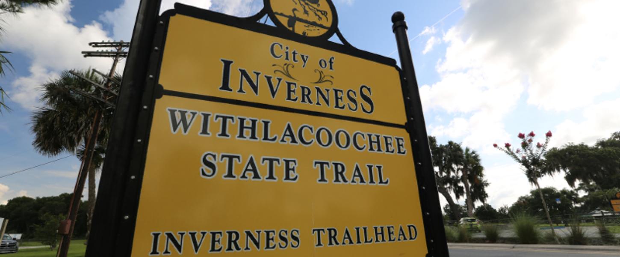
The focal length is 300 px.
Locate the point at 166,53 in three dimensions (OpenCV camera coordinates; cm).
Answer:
(-66, -35, 137)

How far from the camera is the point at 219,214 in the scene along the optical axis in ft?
3.96

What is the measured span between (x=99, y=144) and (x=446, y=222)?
1024 inches

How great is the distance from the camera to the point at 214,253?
116 centimetres

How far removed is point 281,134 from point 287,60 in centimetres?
47

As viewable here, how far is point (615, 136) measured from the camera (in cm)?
4428

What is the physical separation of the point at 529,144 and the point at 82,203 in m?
58.0

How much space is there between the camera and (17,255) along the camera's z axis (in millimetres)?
17516

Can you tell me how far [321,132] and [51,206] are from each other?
195 ft

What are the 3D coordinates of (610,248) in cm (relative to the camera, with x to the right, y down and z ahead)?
(908, 361, 892)

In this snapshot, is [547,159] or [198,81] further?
[547,159]

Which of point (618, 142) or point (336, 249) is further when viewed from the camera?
point (618, 142)

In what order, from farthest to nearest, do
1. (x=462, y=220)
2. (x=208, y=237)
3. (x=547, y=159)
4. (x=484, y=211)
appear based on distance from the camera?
(x=547, y=159) > (x=484, y=211) > (x=462, y=220) > (x=208, y=237)

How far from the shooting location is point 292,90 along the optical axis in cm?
161

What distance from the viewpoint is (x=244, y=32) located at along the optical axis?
162cm

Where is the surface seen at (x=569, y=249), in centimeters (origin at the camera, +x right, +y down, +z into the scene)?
(846, 392, 962)

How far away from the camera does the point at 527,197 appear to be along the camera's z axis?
4131 cm

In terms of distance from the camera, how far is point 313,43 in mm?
1814

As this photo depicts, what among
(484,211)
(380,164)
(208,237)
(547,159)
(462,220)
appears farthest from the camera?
(547,159)

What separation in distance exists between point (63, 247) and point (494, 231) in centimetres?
1677

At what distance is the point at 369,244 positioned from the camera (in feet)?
4.83

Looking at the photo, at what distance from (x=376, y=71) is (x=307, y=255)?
1.25 m

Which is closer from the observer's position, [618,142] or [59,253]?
[59,253]
